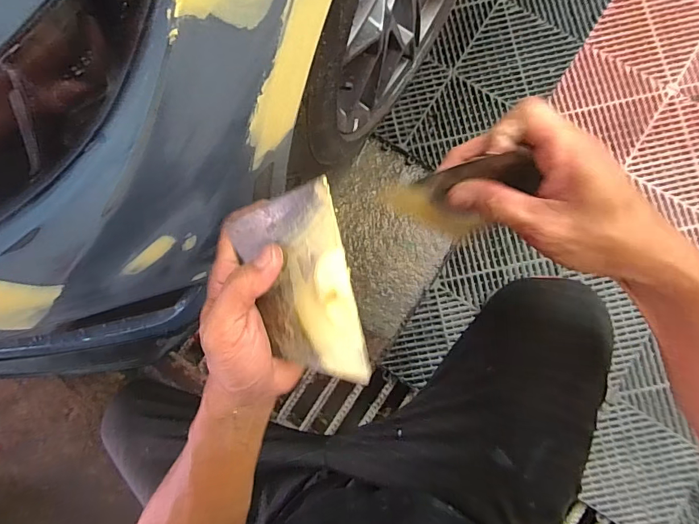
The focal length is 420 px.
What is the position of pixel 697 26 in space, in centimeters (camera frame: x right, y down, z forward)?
(72.3, -49.3, 92.8)

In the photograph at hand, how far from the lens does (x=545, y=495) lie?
433 millimetres

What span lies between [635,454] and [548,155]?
0.832 meters

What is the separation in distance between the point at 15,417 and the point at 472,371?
94.3 cm

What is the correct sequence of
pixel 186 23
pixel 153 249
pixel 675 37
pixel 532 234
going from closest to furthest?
pixel 186 23
pixel 532 234
pixel 153 249
pixel 675 37

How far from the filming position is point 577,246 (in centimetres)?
27.8

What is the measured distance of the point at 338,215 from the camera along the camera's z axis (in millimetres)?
879

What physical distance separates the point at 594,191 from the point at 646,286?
8.1 cm

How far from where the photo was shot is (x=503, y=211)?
29.1cm

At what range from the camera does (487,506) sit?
451mm

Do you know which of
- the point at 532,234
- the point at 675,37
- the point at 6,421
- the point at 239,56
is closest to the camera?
the point at 239,56

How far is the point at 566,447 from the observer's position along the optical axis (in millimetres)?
417

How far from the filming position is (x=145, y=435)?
23.33 inches

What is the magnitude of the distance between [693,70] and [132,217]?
3.684 ft

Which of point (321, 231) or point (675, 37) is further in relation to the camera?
point (675, 37)

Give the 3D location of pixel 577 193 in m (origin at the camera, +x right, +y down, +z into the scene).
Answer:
(0.139, -0.042, 0.268)

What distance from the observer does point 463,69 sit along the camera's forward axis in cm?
90.9

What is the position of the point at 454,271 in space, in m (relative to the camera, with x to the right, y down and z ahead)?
(0.211, 0.020, 0.868)

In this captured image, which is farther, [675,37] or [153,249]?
[675,37]

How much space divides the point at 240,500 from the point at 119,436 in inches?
13.14

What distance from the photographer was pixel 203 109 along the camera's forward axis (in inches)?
10.38

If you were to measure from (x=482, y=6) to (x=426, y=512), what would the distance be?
3.179 ft

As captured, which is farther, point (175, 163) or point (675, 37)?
point (675, 37)
